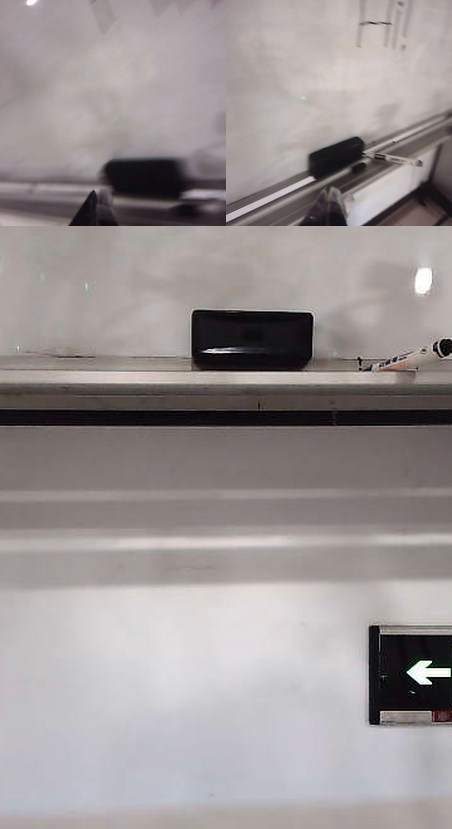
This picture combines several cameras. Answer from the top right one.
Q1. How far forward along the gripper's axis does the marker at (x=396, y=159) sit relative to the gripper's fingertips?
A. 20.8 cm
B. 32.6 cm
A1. B.

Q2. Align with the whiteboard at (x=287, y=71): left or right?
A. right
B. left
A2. B.

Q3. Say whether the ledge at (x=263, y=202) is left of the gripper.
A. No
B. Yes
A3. B.

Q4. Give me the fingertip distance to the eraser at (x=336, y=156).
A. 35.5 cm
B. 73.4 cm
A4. A.

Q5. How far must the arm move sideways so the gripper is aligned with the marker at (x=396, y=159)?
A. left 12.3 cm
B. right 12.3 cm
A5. B.

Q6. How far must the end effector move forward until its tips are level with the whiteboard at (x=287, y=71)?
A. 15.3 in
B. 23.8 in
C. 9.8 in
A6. C.

